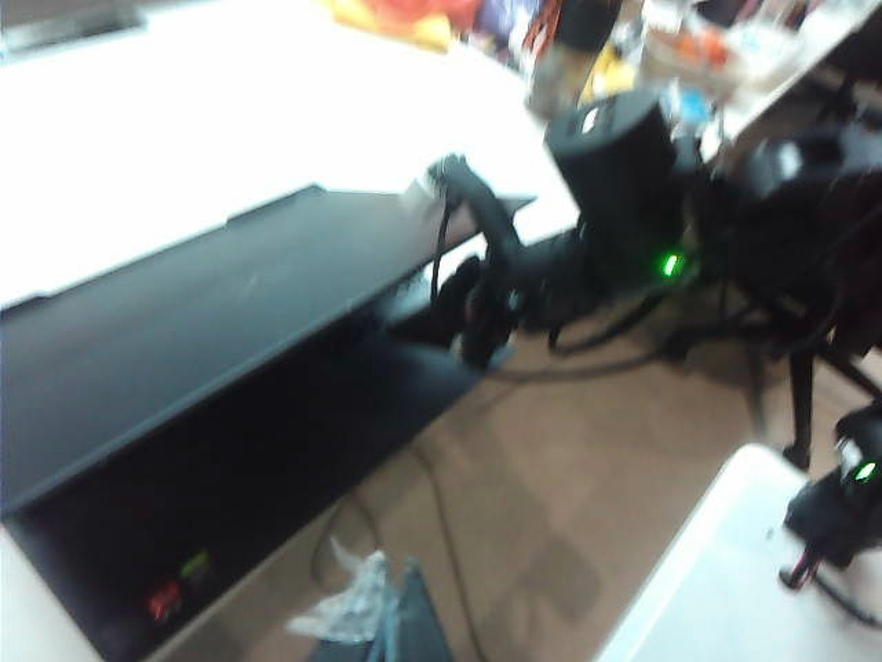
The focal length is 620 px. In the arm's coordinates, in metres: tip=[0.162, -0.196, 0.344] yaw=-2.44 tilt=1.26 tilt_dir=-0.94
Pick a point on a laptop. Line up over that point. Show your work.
Laptop: at (277, 457)
Spot straight below the gripper: below the picture
Offset right in the picture ≈ -0.052 m
Offset up in the picture ≈ 0.188 m
Picture right, in the arm's axes = (cos(yaw), sin(yaw)) = (cos(-2.44), sin(-2.44)) = (-0.764, -0.645)
Picture up, in the arm's axes = (-sin(yaw), cos(yaw)) = (0.645, -0.764)
Move = offset right · picture right + offset up · picture up = -0.052 · (-0.764, -0.645) + 0.188 · (0.645, -0.764) = (0.161, -0.110) m
Goal = tip + move = (0.162, -0.196) + (0.161, -0.110) = (0.323, -0.306) m
Distance to move = √(0.161² + (-0.110)²) = 0.195 m
Lined up to begin with (within 0.02 m)? 0.195 ≥ 0.02, so no
